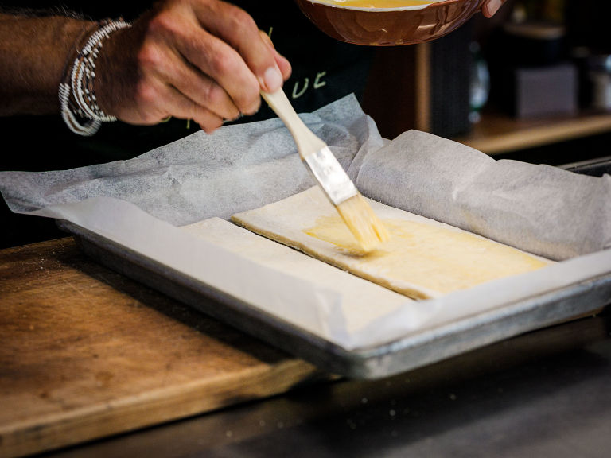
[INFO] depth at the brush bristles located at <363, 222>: 86.6cm
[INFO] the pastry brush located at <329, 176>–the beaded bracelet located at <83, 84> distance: 19.3cm
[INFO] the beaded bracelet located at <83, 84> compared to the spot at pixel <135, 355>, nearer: the spot at pixel <135, 355>
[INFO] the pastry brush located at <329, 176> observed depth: 86.0cm
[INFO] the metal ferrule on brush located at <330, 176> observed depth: 86.0cm
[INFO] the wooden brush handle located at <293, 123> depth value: 85.9cm
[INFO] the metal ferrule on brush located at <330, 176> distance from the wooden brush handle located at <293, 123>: 4.4cm
